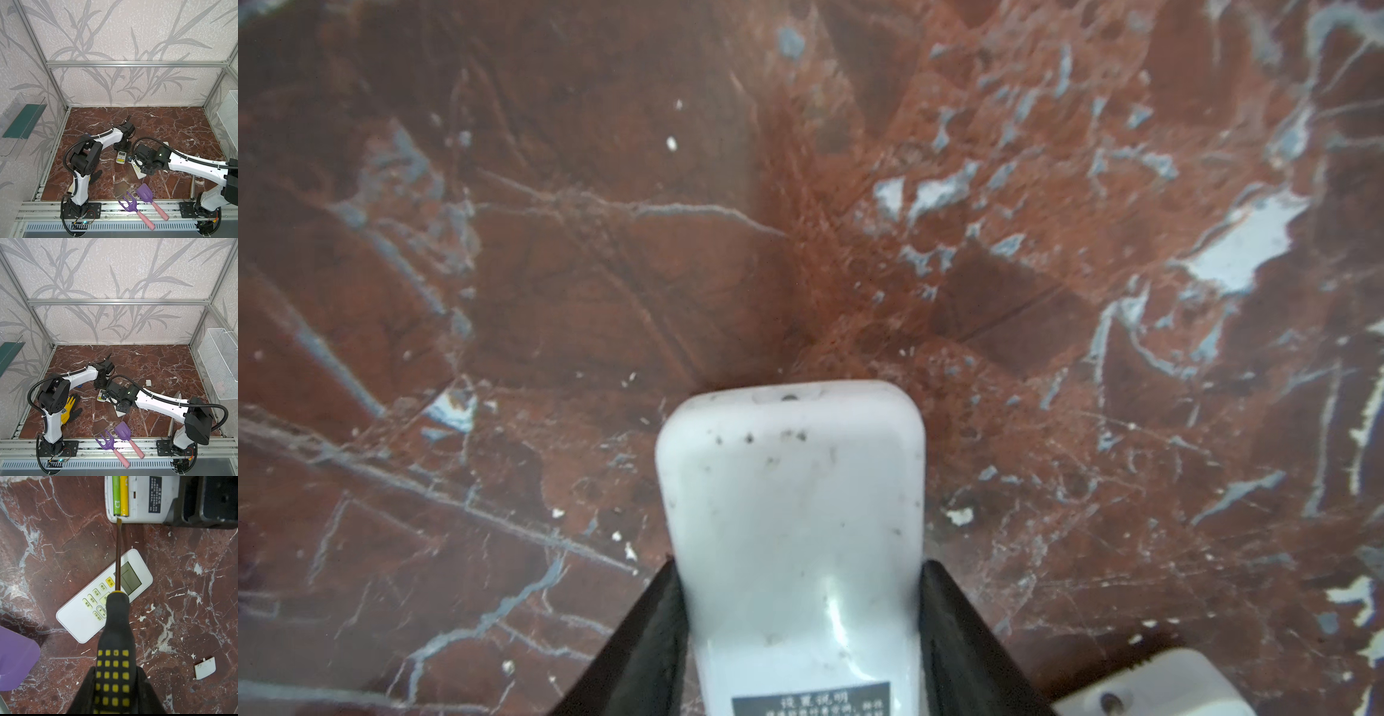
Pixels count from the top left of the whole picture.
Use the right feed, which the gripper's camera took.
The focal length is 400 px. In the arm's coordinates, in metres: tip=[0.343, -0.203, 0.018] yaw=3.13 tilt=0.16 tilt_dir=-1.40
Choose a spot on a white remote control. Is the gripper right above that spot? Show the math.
White remote control: pixel (790, 495)
Spot straight below the gripper: (805, 588)
Error right in the image ≈ -0.002 m
Error up in the image ≈ 0.030 m
Image right, in the arm's axes = (cos(yaw), sin(yaw)) = (cos(3.13), sin(3.13)) = (-1.000, 0.012)
Image up, in the arm's axes = (-sin(yaw), cos(yaw)) = (-0.012, -1.000)
Move = error right × image right + error up × image up = -0.002 × (-1.000, 0.012) + 0.030 × (-0.012, -1.000) = (0.002, -0.030) m
Goal = tip + move = (0.343, -0.203) + (0.002, -0.030) = (0.345, -0.233) m
Length of the move = √(0.002² + (-0.030)²) = 0.030 m
Lined up (within 0.02 m)? 0.030 ≥ 0.02, so no
